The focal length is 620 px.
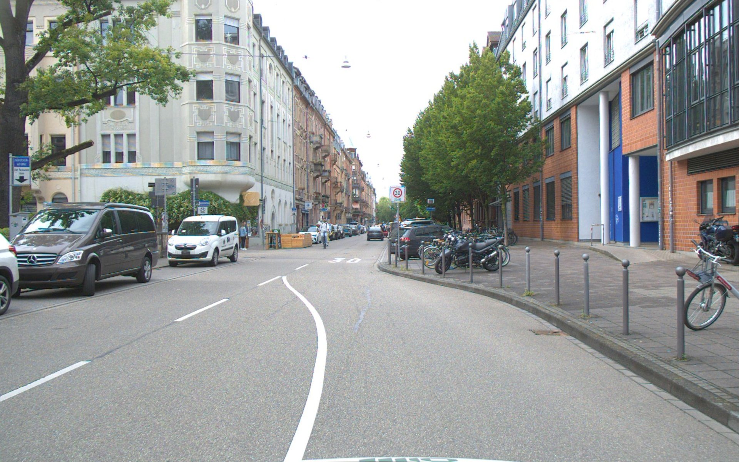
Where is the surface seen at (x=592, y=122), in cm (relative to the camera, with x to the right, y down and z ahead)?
(1142, -526, 3269)

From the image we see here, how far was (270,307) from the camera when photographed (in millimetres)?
11840

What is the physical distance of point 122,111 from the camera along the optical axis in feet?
134

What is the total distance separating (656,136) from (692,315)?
16.5 meters

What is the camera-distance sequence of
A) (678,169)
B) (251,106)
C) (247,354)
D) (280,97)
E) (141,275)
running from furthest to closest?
(280,97), (251,106), (678,169), (141,275), (247,354)

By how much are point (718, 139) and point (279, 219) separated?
4412 cm

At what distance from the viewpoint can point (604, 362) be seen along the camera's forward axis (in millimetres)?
7149

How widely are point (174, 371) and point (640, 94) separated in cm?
2270

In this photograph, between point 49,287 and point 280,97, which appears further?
point 280,97

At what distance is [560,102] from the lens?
117 ft

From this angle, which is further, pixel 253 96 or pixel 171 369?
pixel 253 96

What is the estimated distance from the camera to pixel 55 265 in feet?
41.7

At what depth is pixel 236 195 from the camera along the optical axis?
41.3 metres

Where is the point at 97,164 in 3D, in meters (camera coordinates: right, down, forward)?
(-18.22, -3.93, 40.80)

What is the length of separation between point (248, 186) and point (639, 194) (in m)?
25.4

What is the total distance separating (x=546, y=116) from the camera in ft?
128

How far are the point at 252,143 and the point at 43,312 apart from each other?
106ft

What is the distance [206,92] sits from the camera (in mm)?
45346

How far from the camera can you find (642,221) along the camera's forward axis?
26881mm

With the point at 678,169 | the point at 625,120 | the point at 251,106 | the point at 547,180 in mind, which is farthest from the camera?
the point at 251,106

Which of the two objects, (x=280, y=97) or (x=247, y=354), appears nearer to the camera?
(x=247, y=354)

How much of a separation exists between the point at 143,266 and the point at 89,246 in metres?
2.94

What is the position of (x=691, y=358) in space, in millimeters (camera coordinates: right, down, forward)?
(3327, 1313, 6541)
